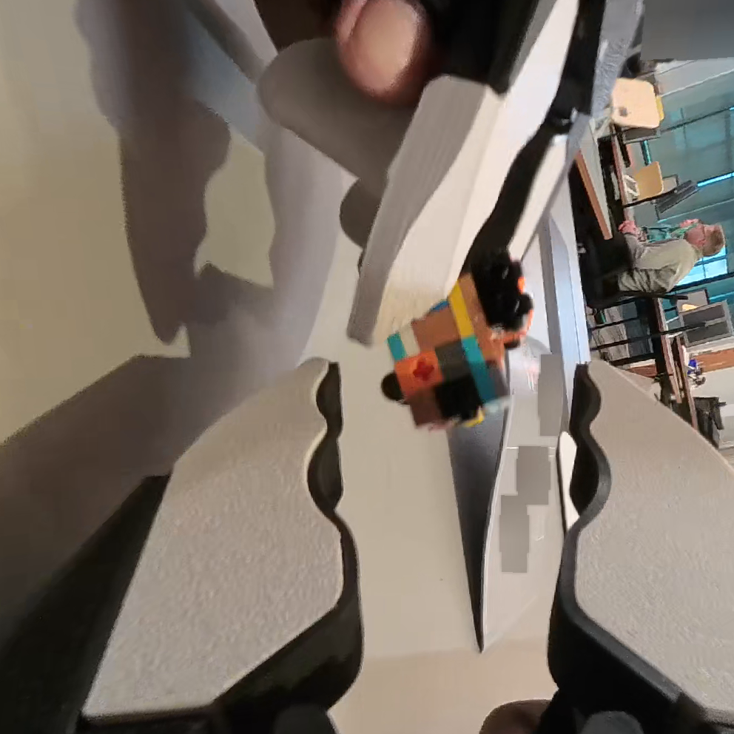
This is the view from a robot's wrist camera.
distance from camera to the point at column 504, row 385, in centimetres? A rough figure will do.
13 cm.

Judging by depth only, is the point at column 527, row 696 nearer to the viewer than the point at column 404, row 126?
No.

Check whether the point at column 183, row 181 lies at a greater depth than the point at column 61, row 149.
Yes.

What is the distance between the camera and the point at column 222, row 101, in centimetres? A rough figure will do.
20 cm.

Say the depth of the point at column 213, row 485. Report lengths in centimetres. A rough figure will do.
9 cm.

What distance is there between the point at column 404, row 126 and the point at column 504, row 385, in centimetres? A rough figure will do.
6 cm.

